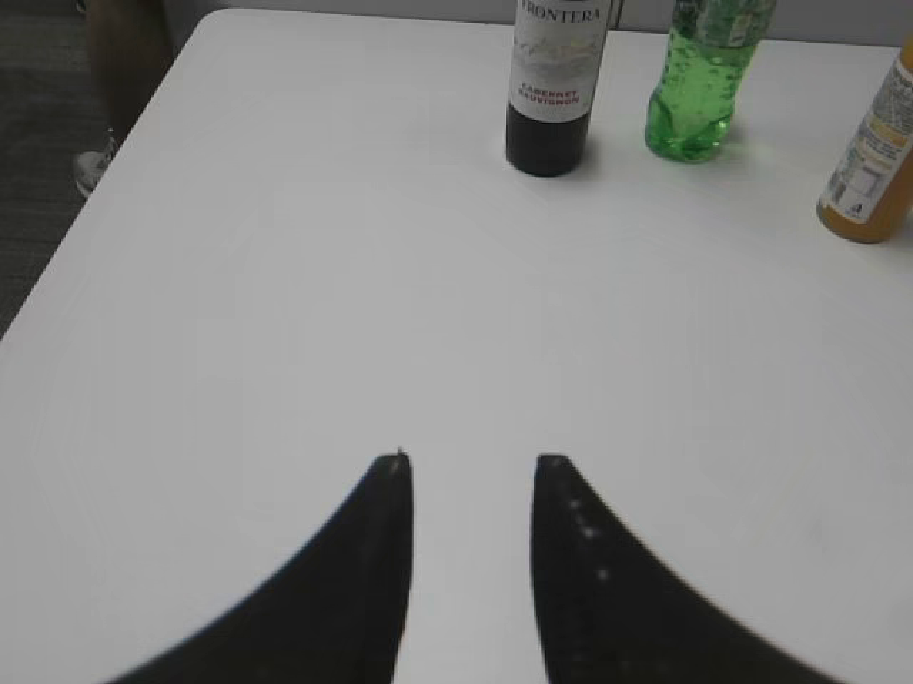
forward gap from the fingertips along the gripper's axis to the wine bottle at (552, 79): 394 mm.
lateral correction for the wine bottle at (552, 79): Right.
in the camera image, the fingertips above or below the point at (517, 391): Below.
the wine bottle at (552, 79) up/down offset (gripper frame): Up by 61 mm.
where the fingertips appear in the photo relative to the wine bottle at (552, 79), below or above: Below.
